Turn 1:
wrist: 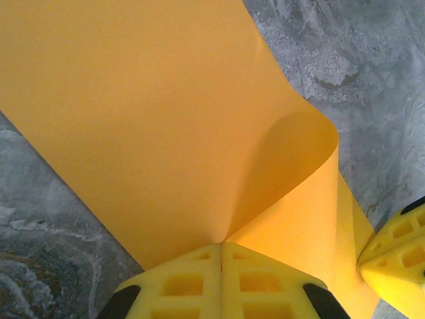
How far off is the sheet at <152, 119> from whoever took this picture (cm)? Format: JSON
{"result_cm": 8.8}
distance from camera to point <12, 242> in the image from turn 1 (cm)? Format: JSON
{"result_cm": 6.7}
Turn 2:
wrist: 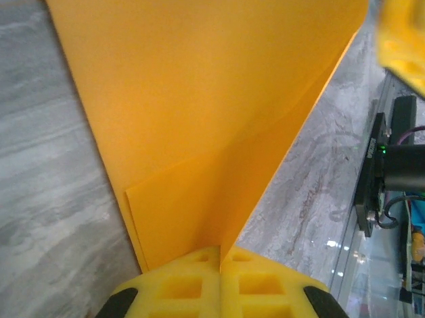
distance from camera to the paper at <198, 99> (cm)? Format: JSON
{"result_cm": 9.6}
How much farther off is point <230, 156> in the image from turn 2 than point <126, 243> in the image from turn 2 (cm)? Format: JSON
{"result_cm": 2.6}
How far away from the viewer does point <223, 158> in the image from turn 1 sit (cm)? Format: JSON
{"result_cm": 10.1}
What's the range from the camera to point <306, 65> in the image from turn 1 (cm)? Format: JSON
{"result_cm": 13.0}
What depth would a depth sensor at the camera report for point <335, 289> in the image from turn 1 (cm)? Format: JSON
{"result_cm": 12.8}
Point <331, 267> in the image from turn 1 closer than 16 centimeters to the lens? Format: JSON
{"result": true}
